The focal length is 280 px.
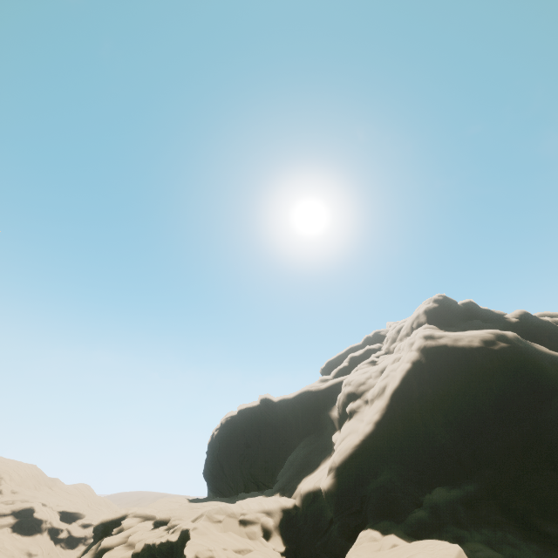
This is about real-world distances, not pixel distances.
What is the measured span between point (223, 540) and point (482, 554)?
47.7ft

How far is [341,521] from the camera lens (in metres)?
19.3

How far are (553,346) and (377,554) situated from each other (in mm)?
37989

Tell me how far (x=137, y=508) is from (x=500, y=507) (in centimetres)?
3059

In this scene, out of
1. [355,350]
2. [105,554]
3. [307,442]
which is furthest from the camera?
[355,350]

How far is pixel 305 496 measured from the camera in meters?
23.7

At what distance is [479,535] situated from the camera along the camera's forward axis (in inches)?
607

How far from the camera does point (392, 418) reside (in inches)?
967

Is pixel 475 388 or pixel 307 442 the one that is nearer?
pixel 475 388

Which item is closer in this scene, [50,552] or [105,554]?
[105,554]

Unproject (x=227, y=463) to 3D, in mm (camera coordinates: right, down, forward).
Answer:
(-7427, 26851, 40625)

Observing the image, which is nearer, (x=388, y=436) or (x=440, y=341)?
(x=388, y=436)

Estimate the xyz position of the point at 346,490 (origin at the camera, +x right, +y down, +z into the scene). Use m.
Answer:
(5.09, 15.93, 21.02)

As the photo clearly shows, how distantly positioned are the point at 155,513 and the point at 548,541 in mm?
27525

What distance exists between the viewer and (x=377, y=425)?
2414 cm

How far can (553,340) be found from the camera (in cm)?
3700

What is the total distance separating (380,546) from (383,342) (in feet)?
117

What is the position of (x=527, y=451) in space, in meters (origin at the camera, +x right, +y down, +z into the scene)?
(17.98, 12.44, 20.16)

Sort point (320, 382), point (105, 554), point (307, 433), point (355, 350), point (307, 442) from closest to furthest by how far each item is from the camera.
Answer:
point (105, 554), point (307, 442), point (307, 433), point (320, 382), point (355, 350)

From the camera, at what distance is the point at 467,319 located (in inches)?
1636

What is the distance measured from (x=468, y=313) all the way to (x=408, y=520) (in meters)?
34.9

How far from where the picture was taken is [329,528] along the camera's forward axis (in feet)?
68.6

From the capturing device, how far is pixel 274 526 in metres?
21.8
